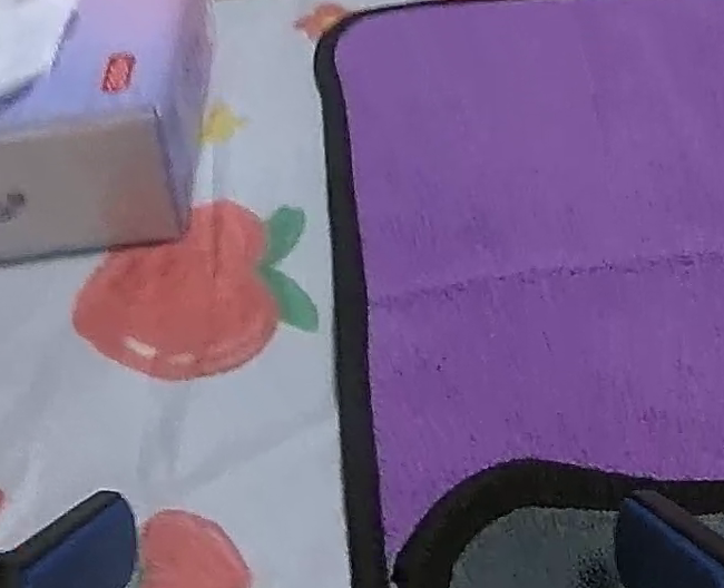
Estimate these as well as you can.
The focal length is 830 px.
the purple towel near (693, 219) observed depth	259 mm
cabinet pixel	no cabinet in this image
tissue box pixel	(70, 108)
